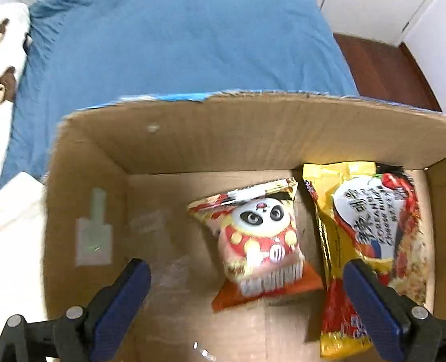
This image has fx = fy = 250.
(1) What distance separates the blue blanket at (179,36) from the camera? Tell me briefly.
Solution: Looks like 690 millimetres.
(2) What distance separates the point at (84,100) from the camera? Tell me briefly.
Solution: Looks like 622 millimetres.
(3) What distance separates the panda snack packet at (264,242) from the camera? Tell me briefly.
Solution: Looks like 159 millimetres.
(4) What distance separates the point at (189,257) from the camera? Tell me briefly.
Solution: Looks like 193 millimetres.
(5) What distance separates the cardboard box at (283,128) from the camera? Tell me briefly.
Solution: Looks like 144 millimetres.
